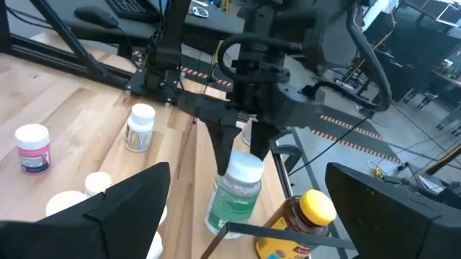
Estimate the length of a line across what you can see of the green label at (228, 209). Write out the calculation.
True size ≈ 5.7 cm
Opposite edges: (210, 205), (250, 215)
Size in pixels = √((250 − 210)² + (215 − 205)²) = 41 px
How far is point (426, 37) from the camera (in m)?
3.42
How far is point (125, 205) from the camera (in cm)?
6.9
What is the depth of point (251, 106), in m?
0.28
